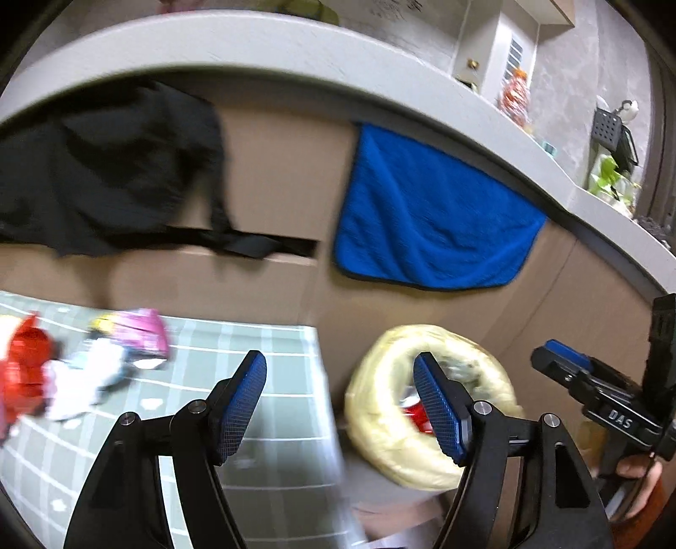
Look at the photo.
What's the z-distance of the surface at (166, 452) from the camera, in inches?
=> Somewhere near 2.2 in.
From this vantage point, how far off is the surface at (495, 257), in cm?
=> 34.5 cm, roughly.
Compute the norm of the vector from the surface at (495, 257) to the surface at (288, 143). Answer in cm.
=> Best guess: 32.9 cm.
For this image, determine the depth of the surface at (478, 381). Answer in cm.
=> Somewhere near 35.6 cm.
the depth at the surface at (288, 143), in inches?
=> Around 8.2 in.
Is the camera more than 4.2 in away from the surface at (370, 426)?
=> yes
